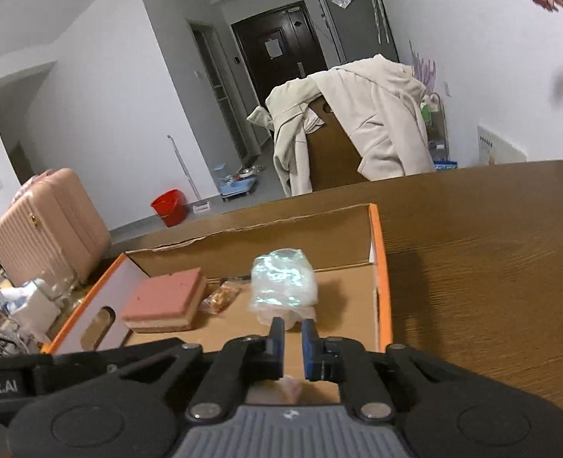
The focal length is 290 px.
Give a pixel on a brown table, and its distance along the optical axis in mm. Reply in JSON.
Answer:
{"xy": [486, 257], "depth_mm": 235}

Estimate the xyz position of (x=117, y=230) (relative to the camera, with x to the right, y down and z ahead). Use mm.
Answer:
(-2095, -29, 3284)

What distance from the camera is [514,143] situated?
75.1 centimetres

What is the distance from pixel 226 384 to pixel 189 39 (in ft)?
11.447

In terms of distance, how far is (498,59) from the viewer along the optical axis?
0.665 m

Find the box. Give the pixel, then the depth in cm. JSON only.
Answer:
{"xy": [381, 257], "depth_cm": 18.4}

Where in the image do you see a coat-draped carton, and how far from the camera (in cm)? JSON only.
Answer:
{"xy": [354, 132], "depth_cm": 85.9}

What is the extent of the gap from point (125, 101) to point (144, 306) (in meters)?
2.862

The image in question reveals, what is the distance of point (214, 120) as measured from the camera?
9.762 ft

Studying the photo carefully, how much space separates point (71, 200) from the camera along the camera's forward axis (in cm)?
48.3

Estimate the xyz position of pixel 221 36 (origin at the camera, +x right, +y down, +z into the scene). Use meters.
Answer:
(-0.872, -2.776, 3.436)

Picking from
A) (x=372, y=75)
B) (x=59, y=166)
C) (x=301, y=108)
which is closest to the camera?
(x=372, y=75)

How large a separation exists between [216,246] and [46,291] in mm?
396

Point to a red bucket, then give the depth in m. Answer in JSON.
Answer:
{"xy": [169, 206], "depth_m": 2.803}

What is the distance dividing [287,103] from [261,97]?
12.437 ft

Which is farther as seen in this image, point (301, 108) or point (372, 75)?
point (301, 108)

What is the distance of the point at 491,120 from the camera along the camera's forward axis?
894 millimetres

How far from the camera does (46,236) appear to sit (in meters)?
0.422

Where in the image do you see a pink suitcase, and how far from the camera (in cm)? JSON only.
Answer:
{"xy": [50, 225], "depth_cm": 42.3}

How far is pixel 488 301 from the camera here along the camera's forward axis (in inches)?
7.62

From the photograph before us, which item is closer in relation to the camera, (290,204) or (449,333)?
(449,333)

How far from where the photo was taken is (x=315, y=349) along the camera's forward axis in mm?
101
